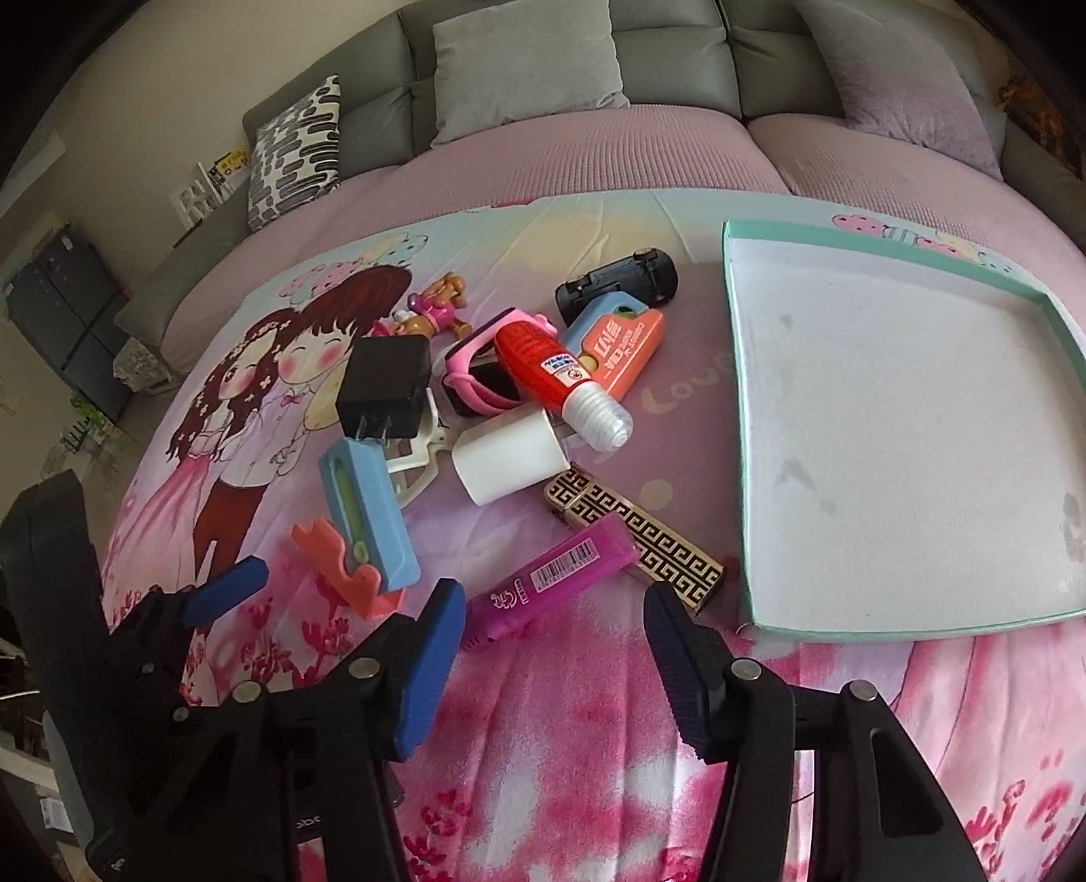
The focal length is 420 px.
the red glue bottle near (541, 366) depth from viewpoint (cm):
16.1
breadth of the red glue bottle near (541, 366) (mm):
22
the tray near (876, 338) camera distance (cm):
16.9
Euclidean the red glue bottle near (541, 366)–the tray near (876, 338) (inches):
7.4
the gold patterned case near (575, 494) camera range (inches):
6.6
